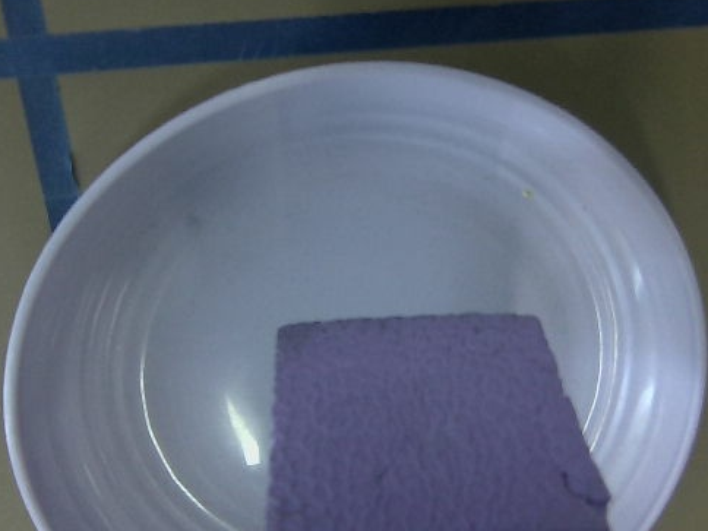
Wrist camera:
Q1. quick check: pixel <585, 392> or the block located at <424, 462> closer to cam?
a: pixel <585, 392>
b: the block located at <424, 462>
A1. b

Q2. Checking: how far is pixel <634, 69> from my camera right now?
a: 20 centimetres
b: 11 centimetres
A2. a

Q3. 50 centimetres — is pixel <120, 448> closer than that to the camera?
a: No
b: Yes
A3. b

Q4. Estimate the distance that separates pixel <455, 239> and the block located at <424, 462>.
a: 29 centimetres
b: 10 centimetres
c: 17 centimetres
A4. b

